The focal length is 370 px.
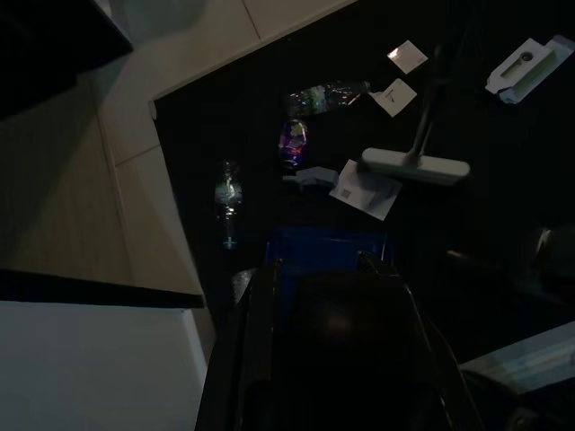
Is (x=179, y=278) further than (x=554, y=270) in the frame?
Yes

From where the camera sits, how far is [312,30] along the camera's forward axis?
858 millimetres

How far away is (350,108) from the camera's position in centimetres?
77.8

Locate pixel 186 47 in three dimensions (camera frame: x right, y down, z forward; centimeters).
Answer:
(-25.9, -44.0, 94.2)

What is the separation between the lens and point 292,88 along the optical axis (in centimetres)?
82.5

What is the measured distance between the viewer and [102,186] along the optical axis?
0.89 metres

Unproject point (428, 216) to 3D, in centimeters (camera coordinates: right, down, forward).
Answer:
(26.6, 0.0, 68.8)

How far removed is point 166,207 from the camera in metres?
0.83

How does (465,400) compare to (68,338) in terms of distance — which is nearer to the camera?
(465,400)

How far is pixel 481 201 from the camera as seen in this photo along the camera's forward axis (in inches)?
26.61

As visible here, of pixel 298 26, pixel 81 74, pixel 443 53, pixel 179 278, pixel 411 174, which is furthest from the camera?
pixel 81 74

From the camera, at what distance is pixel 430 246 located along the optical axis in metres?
0.67

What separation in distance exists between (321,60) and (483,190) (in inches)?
17.63

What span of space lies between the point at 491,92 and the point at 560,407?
559mm

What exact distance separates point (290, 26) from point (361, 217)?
0.51 meters

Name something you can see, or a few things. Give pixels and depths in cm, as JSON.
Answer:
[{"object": "purple wrapper", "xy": [295, 141], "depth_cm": 73.5}]

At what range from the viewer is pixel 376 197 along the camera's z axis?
71.4 centimetres

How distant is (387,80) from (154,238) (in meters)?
0.61
